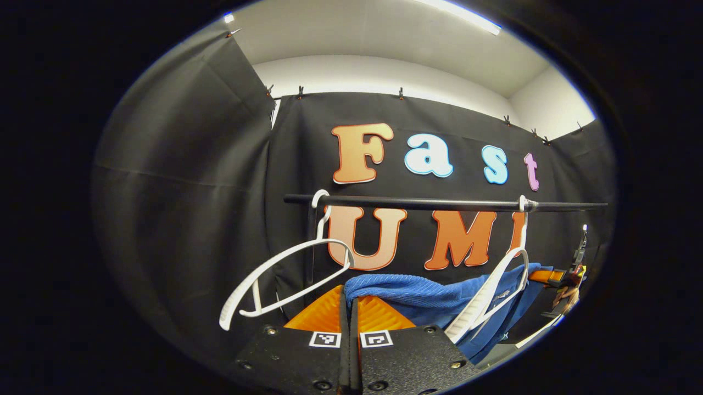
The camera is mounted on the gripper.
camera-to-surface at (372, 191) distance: 28.3 inches
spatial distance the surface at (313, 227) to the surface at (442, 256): 24.8 inches
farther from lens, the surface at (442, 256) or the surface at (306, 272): The surface at (442, 256)
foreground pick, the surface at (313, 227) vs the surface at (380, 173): The surface at (313, 227)
